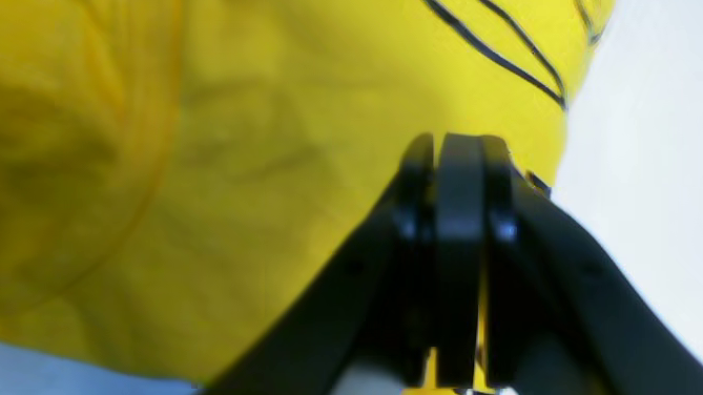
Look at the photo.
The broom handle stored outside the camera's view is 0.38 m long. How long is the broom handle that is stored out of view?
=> The broom handle is 0.38 m long.
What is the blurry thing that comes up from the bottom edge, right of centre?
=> It looks like the black fingers of the gripper.
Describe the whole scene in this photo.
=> Yellow fabric with some folds and a few thin dark lines near the top right fills most of the view. A blurry black gripper reaches in from the bottom, and a plain pale surface shows along the right side.
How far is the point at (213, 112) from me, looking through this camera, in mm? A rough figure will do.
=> 212
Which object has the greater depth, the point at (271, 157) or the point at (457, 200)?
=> point at (271, 157)
